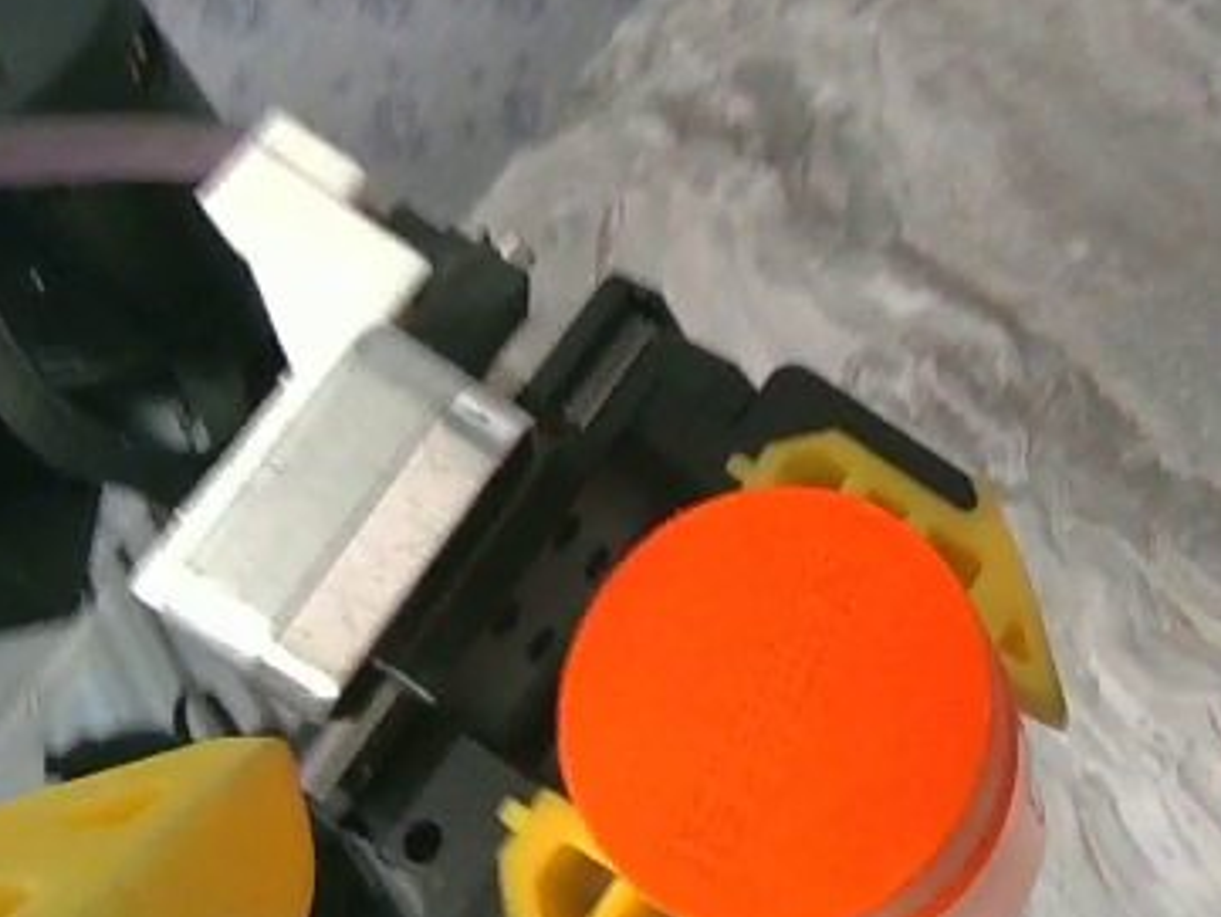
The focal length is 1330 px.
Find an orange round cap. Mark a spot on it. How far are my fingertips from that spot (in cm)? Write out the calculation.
Where the fingertips would meet: at (794, 792), depth ≈ 9.3 cm
Orange round cap: at (779, 712), depth ≈ 14.2 cm
Ahead = object depth - fingertip depth = 14.2 - 9.3 = 4.9 cm
Right of the fingertips ≈ -0.1 cm
Down from the fingertips ≈ 1.0 cm
Distance = sqrt(ahead^2 + right^2 + down^2) = sqrt(4.9^2 + (-0.1)^2 + 1.0^2) = 5.0 cm
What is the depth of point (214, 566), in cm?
14.5
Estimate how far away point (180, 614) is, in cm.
14.4
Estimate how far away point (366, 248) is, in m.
0.166
